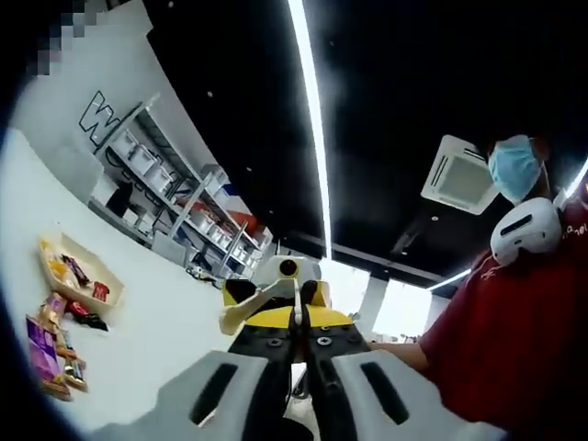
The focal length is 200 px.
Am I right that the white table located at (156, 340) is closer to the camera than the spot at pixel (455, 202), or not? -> Yes
